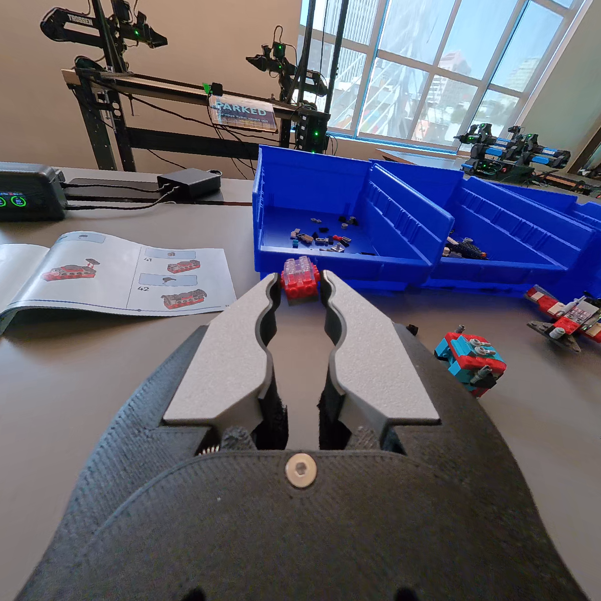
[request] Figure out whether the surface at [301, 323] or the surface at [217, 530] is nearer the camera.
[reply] the surface at [217, 530]
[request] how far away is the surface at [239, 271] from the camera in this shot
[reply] 31.3 cm
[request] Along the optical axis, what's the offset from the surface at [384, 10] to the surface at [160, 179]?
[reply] -171.7 cm
